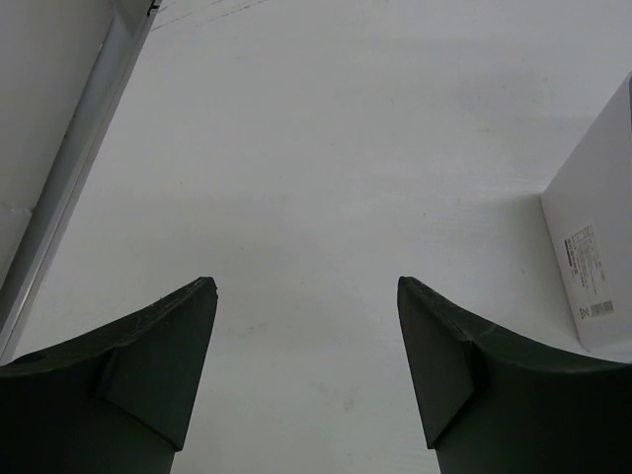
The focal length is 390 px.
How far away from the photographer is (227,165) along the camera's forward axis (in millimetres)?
385

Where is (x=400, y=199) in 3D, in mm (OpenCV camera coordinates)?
(75, -39, 354)

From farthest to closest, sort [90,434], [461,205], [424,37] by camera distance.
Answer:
[424,37]
[461,205]
[90,434]

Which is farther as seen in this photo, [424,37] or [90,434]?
[424,37]

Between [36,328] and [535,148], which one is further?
[535,148]

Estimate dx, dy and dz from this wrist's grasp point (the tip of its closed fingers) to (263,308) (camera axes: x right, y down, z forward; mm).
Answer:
(-40, 38, 171)

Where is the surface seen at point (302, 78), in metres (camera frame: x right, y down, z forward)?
(-0.018, -0.182, 0.427)

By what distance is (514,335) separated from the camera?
8.6 centimetres

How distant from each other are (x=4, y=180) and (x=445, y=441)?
480 millimetres

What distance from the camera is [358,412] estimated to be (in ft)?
0.926

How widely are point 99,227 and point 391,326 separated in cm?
28.5

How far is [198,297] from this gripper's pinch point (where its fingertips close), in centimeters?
4.0

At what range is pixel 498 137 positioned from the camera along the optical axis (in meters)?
0.374

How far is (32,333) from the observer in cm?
32.6

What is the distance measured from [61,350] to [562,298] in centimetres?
33.6

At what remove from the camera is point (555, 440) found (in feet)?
0.181

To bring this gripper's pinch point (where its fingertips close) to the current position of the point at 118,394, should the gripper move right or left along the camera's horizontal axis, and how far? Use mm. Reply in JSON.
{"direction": "left", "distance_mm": 35}

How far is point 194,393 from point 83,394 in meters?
0.060

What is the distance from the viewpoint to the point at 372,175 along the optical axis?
367 mm

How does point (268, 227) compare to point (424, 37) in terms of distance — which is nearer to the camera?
point (268, 227)

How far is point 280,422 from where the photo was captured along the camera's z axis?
284mm

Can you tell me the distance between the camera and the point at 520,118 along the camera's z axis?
1.255ft

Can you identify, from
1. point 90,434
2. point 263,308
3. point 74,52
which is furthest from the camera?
point 74,52

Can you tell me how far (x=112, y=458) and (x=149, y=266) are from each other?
0.288 metres

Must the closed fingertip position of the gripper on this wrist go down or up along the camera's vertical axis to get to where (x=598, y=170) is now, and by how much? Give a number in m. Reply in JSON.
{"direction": "up", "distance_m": 0.065}

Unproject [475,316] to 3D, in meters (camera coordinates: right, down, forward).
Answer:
(0.041, 0.019, 0.100)

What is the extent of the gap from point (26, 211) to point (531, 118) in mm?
546
